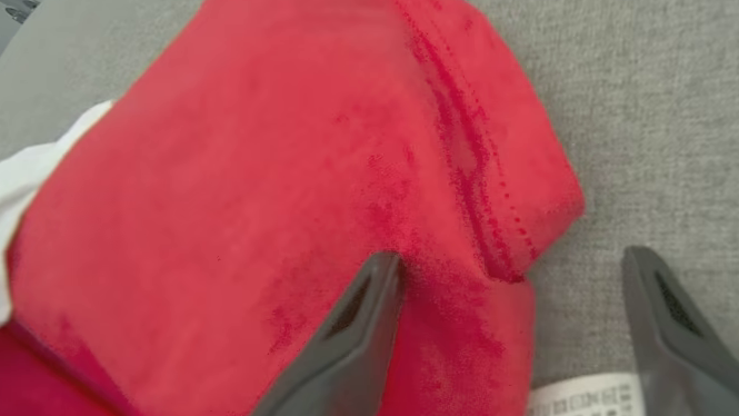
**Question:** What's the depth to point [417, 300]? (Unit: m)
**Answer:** Its depth is about 0.11 m.

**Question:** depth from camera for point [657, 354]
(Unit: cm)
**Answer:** That's 8 cm.

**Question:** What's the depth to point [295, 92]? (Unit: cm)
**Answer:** The camera is 13 cm from point [295, 92].

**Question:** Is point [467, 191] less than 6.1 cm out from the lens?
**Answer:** no

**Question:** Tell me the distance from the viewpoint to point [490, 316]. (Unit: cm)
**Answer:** Its depth is about 10 cm.

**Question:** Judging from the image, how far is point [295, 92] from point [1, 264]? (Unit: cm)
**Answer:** Looks like 9 cm.

